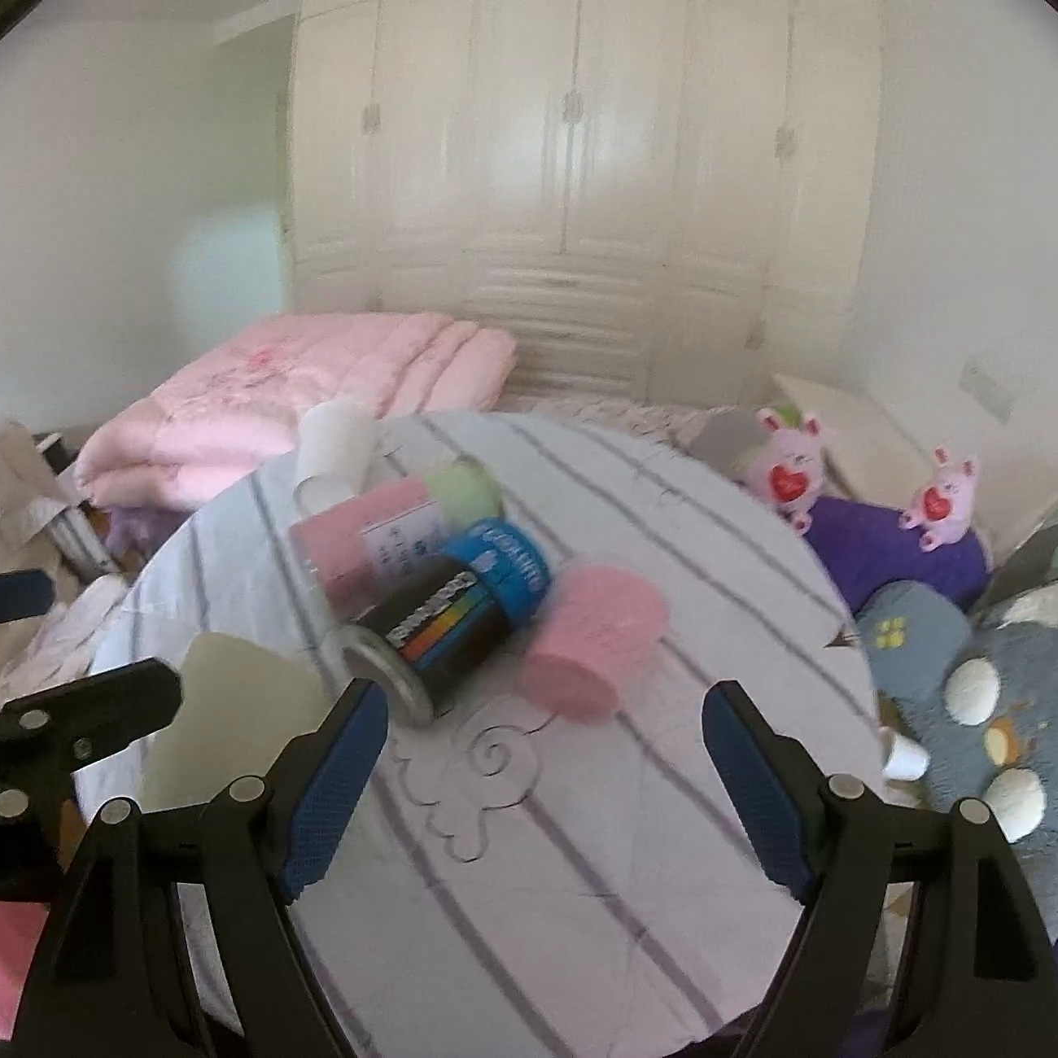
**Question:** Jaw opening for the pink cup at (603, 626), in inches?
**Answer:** 2.2

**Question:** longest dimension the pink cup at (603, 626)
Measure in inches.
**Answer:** 3.2

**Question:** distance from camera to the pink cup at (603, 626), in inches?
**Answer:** 9.3

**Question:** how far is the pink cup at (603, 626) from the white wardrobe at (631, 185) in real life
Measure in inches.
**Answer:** 73.9

